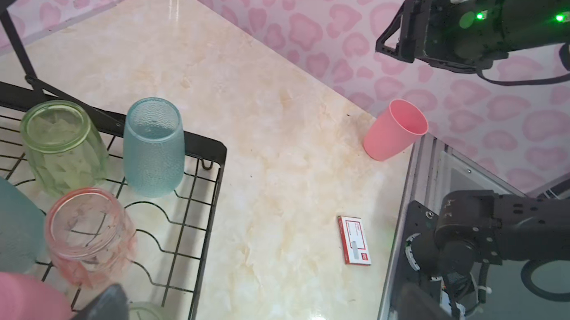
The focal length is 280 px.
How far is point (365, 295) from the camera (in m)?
0.408
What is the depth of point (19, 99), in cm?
36.7
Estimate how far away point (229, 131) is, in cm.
50.4
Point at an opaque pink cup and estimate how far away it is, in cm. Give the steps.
Location: (390, 140)
Edge pixels: (378, 117), (408, 147)
Size in pixels = sqrt((408 - 378)^2 + (147 - 117)^2) = 42 px
True size: about 7.5 cm
Distance = focal length * true size / size in pixels = 280 * 7.5 / 42 = 50.0 cm
